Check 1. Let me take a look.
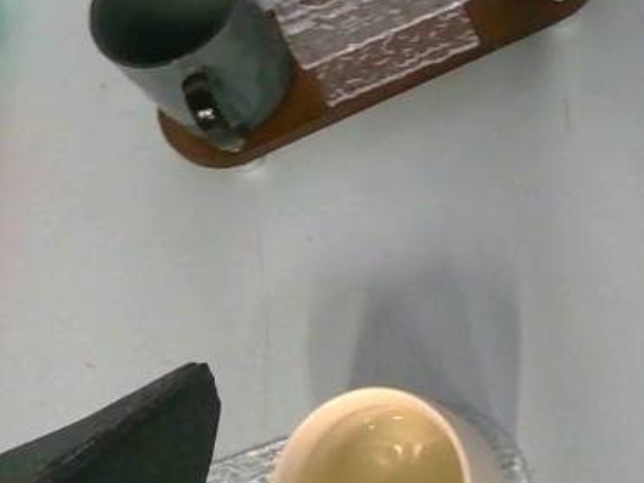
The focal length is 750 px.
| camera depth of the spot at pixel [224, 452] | 17.3 inches |
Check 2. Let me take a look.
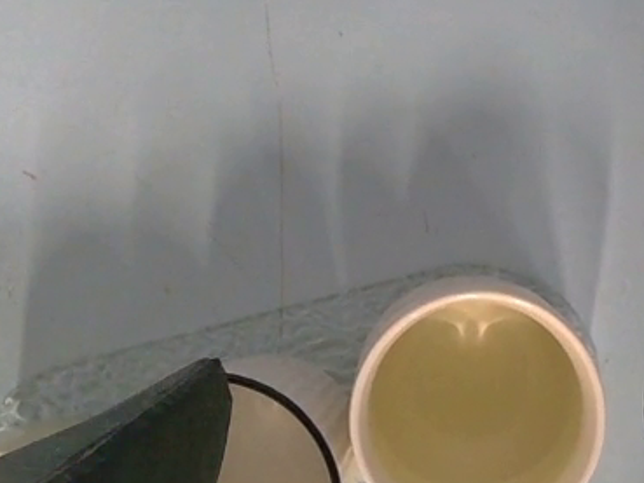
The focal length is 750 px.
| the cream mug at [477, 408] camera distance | 12.9 inches |
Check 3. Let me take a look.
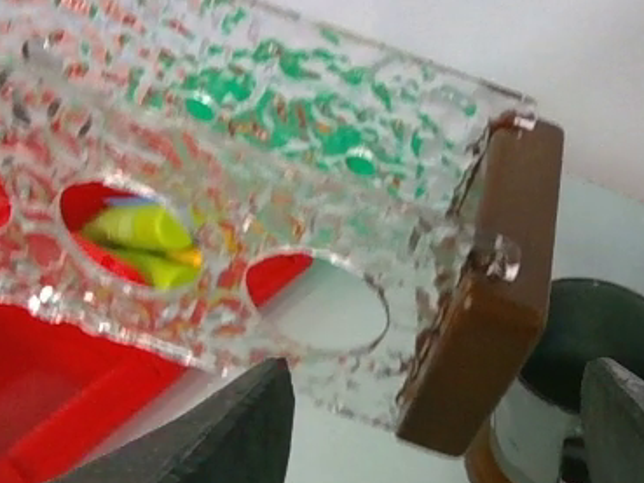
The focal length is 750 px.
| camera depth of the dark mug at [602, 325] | 14.7 inches |
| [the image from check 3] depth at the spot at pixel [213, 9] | 7.8 inches |
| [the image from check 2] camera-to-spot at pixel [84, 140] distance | 14.7 inches |
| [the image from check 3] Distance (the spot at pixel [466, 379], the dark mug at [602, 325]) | 9.5 inches |
